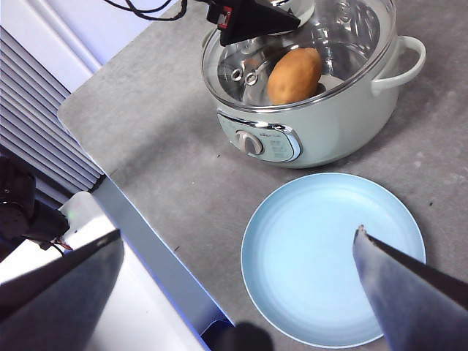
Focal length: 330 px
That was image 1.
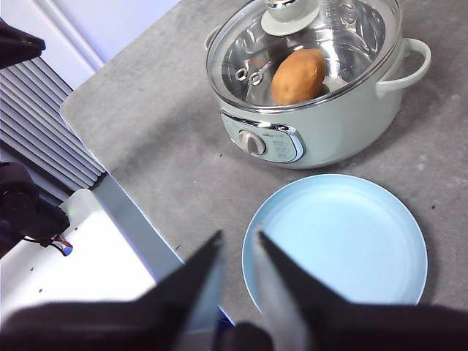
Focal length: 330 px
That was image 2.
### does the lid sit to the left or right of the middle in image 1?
Right

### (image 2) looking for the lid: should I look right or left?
Right

